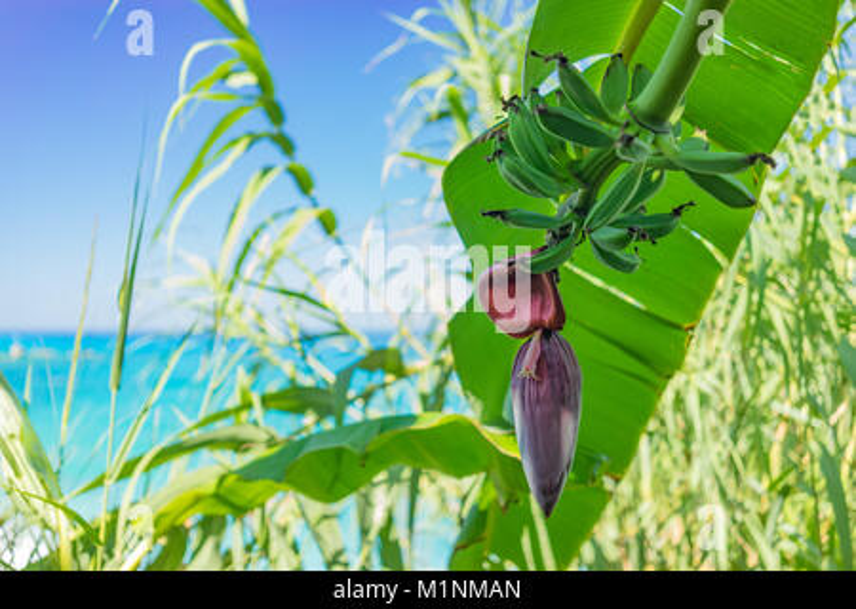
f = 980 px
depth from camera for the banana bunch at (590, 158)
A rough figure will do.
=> 1101 millimeters
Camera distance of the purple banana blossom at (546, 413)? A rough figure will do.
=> 1133 millimeters
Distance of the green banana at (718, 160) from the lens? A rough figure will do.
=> 1005 millimeters
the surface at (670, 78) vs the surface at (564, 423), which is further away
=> The surface at (564, 423)
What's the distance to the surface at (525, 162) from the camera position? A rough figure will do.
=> 1190 millimeters
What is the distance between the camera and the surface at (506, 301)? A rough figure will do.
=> 1184 millimeters
